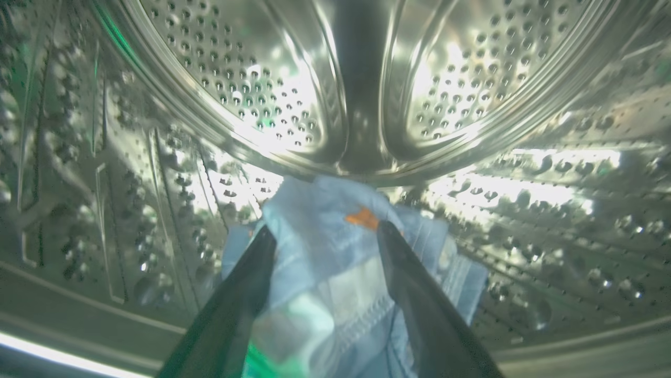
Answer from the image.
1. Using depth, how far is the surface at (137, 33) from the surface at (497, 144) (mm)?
414
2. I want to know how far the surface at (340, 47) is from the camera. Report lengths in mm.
249
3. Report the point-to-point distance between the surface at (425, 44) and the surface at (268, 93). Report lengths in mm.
175
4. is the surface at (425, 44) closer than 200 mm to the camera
no
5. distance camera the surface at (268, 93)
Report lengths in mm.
299
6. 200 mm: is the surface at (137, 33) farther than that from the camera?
yes
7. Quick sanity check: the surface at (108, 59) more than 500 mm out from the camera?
no
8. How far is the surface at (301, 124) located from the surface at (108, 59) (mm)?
203
